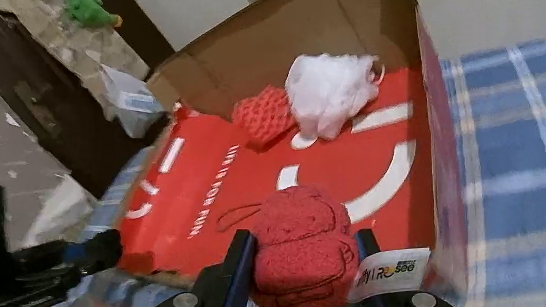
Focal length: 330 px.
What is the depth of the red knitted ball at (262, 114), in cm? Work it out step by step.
True span ≈ 5.2 cm
Opposite edges: (253, 96), (275, 138)
Span in pixels = √((275 − 253)² + (138 − 96)²) = 47 px
Depth = focal length × true span ÷ span in pixels = 330 × 5.2 ÷ 47 = 36.5 cm
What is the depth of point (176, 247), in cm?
34.2
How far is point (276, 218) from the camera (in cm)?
11.8
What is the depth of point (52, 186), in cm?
87.4
